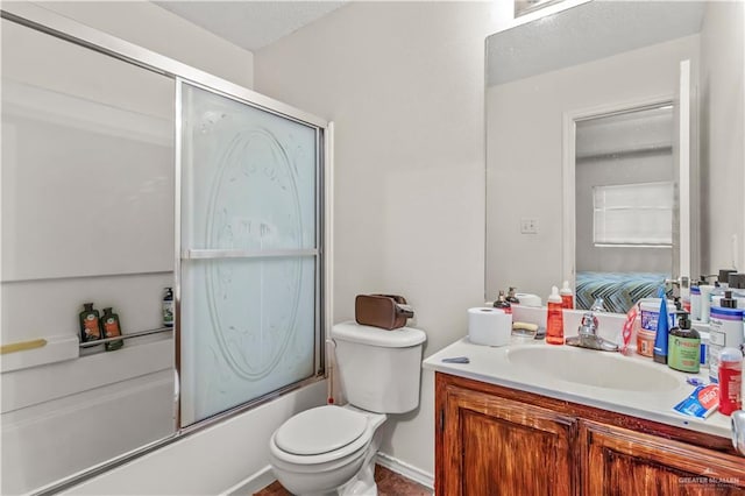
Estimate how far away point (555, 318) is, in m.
1.351
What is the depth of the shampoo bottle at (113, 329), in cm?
195.9
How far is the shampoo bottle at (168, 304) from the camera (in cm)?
217.4
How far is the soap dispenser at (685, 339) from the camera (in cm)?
104.5
